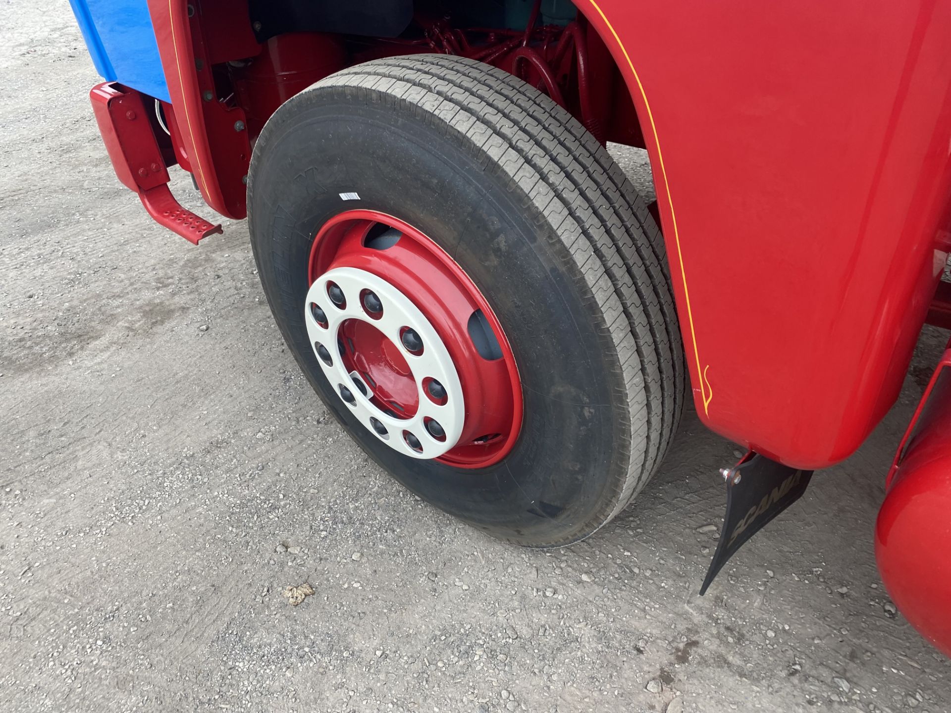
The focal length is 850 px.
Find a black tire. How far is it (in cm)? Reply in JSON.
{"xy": [514, 257], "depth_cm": 145.2}
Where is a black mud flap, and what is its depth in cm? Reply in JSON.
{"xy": [753, 503], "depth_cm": 153.0}
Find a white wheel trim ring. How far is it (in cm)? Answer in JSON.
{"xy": [416, 364], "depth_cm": 165.6}
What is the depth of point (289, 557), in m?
2.036
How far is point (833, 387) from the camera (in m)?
1.228
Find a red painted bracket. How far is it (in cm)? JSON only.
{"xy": [142, 160], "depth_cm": 241.4}
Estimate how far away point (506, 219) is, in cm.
143.6
